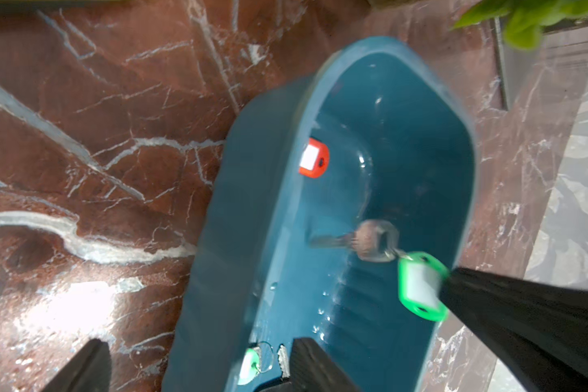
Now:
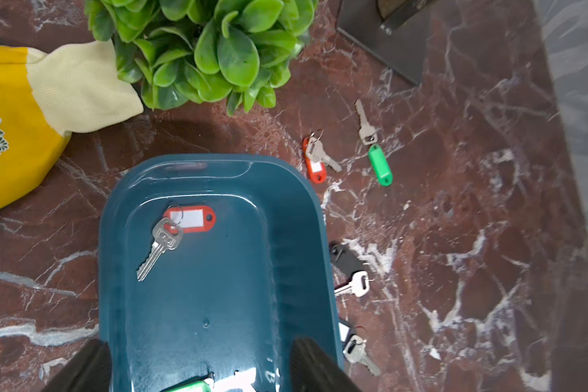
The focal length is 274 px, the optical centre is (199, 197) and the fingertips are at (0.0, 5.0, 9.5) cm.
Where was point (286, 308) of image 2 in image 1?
[350, 293]
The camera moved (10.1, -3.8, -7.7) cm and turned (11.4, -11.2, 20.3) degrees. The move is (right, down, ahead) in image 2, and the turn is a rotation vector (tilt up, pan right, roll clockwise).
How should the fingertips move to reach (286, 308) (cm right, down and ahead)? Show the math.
In image 1: (350, 293)
Lens distortion: small
Corrected for the turn = (350, 293) rotated by (-11.4, 11.2, -20.3) degrees = (489, 294)
Disparity in x = 489 − 286 = 203 px
Pixels from centre = 489 − 199 = 290 px
Depth = (focal length × move right − pixels from centre × move ahead) / disparity = (274 × 10.1 − 290 × (-7.7)) / 203 = (2767.4 − (-2233)) / 203 = 5000.4 / 203 = 24.6 cm
Right of the camera ≈ 7.8 cm
Down from the camera ≈ 9.3 cm
From the fingertips = (right, down, depth) − fingertips = (7.8, 9.3, 24.6) − (0.0, 5.0, 9.5) = (7.8, 4.3, 15.1) cm
Would the fingertips close on that exact spot? no
